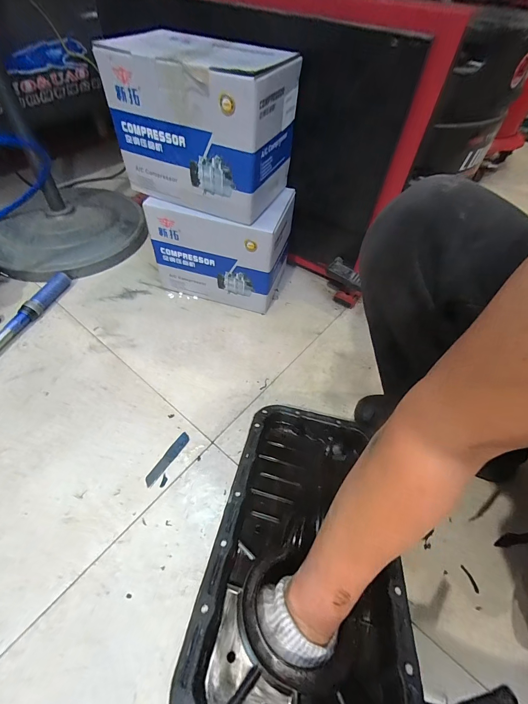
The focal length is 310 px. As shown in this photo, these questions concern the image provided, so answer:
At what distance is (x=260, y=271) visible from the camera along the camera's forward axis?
2.177ft

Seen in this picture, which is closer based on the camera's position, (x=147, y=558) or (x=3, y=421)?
(x=147, y=558)

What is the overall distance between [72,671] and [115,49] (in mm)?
838

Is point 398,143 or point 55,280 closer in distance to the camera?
point 398,143

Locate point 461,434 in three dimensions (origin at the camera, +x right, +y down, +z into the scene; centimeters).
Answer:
(13.4, 5.6, 21.2)

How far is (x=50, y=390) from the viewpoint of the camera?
1.957 ft

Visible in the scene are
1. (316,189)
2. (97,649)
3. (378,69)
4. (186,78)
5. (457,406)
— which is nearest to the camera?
(457,406)

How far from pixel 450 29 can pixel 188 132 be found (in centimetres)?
40.1

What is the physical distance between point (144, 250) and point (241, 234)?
15.36 inches

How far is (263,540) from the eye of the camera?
1.257 ft

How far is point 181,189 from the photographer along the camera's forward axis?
58.7 cm

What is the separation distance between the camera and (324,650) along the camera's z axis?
12.20 inches

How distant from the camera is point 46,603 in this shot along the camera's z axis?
408 mm

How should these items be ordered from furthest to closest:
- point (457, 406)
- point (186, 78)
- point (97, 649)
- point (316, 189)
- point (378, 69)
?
1. point (316, 189)
2. point (378, 69)
3. point (186, 78)
4. point (97, 649)
5. point (457, 406)

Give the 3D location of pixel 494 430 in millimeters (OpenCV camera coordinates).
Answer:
(146, 50, 198)

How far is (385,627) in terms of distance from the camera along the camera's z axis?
12.87 inches

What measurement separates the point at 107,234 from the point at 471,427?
36.46 inches

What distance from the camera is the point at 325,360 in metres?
0.680

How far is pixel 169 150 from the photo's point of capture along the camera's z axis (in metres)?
0.543

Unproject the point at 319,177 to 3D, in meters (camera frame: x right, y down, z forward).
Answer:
(0.122, -0.387, 0.691)

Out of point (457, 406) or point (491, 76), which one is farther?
point (491, 76)

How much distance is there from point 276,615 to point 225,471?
226mm

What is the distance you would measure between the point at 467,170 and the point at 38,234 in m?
1.011
